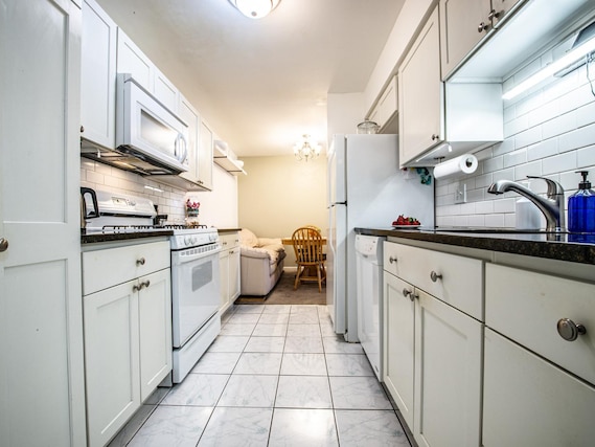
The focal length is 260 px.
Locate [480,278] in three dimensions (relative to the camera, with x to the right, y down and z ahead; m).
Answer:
(0.45, 0.14, 0.64)

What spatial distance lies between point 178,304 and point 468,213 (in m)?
1.88

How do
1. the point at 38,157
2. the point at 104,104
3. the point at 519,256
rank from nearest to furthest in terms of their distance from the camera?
the point at 519,256 → the point at 38,157 → the point at 104,104

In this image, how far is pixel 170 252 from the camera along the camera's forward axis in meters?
1.54

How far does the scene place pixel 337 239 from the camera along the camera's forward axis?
220 centimetres

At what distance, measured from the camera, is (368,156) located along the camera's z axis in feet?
6.98

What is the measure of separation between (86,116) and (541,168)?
2.14 metres

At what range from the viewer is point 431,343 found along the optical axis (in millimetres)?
878

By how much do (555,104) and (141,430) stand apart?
90.6 inches

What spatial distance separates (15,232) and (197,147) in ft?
6.83

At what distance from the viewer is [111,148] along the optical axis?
4.82 ft

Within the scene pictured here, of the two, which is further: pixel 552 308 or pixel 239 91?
pixel 239 91

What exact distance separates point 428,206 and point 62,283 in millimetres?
2226

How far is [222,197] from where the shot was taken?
4.42 meters

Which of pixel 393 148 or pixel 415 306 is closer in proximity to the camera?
pixel 415 306

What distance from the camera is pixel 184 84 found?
104 inches

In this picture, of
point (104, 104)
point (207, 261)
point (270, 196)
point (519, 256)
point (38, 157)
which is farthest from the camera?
point (270, 196)

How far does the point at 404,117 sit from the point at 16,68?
1.91 m

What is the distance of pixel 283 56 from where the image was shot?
2.24 meters

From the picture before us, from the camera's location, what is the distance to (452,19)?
1212mm

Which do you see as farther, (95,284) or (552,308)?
(95,284)

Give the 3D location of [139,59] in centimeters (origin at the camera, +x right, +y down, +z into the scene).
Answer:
(-106, -110, 171)

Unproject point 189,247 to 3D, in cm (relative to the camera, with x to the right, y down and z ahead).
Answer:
(-71, 16, 169)
